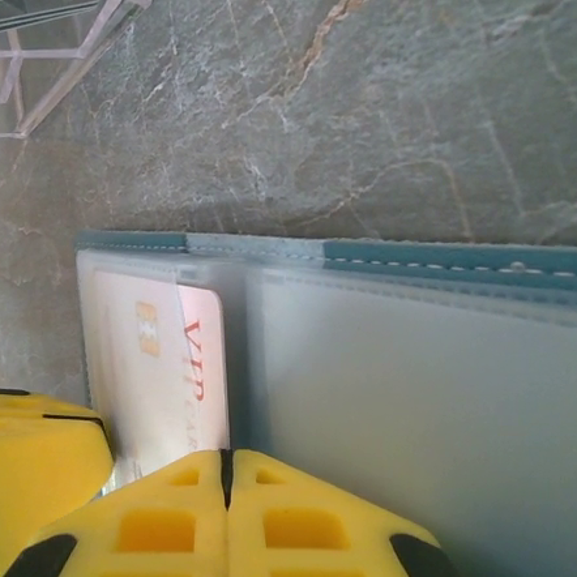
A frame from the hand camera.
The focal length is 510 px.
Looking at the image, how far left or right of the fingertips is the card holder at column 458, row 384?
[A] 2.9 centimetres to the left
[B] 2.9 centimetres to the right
[B]
